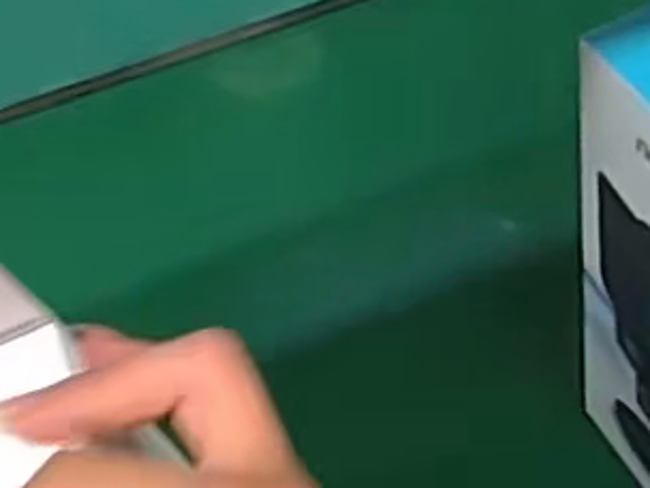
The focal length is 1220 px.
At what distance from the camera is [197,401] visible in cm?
30.3

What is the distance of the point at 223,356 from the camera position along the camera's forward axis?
0.305 meters

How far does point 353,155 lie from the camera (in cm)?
75.8

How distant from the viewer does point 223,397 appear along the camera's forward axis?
30.2cm

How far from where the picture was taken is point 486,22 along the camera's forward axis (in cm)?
79.3

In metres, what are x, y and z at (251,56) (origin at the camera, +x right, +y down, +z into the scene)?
(-0.047, -0.123, 0.813)

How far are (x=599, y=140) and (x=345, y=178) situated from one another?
33.8cm

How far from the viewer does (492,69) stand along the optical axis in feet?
2.528

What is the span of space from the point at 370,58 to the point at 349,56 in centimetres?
1.4

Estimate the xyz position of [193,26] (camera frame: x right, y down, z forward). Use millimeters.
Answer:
(-85, -144, 823)

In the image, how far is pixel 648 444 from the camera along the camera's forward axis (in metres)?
0.508

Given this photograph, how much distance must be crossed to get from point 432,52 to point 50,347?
500 mm

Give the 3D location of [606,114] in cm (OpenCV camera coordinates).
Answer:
(9.5, -4.4, 40.3)

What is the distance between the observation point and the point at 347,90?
0.790 metres

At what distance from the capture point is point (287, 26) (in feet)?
2.695
